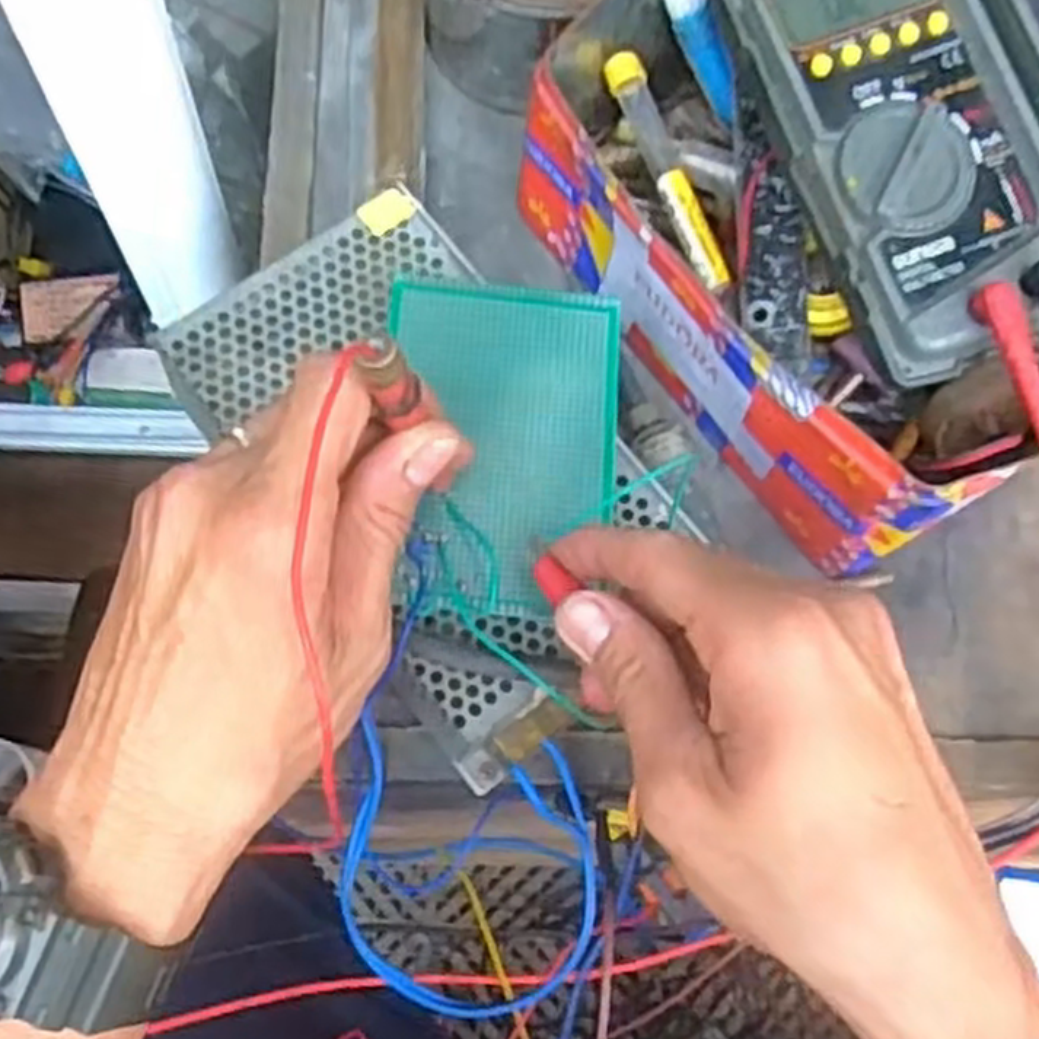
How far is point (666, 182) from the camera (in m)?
0.444
